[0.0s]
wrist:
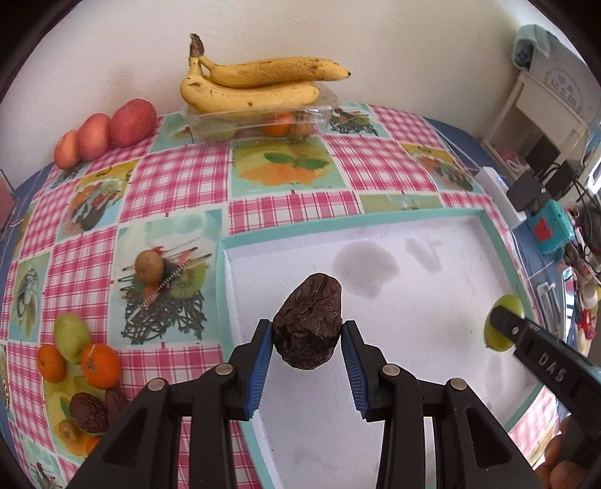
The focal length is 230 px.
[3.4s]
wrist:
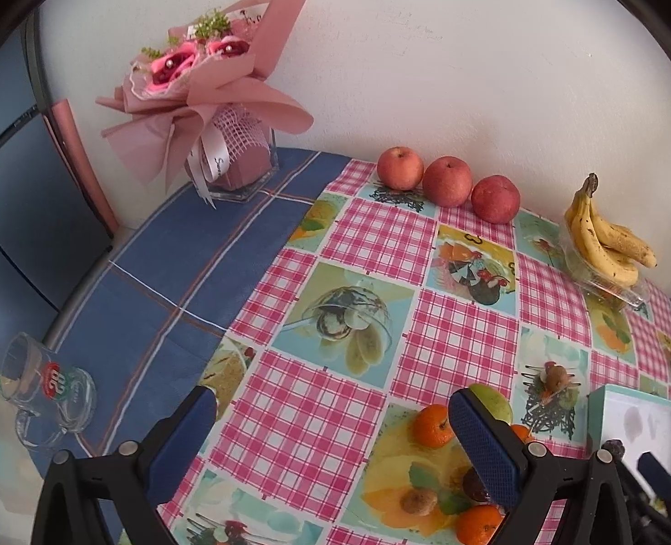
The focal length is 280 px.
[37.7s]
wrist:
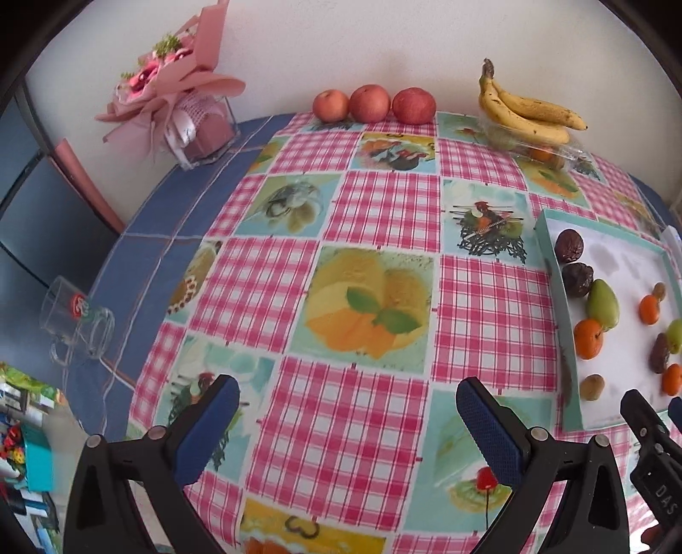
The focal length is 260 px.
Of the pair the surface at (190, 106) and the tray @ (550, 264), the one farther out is the surface at (190, 106).
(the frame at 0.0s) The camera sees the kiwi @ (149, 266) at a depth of 14.4 cm.
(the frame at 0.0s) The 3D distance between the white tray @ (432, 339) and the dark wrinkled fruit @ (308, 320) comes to 12.2 cm.
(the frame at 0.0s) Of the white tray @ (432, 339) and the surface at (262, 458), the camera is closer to the surface at (262, 458).
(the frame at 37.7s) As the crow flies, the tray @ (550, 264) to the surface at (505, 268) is 5.1 cm.
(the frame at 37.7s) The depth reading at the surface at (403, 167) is 30.1 cm.
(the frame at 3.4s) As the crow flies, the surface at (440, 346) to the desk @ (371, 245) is 14.0 cm.
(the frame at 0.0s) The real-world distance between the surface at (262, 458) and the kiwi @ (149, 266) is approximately 15.0 cm.
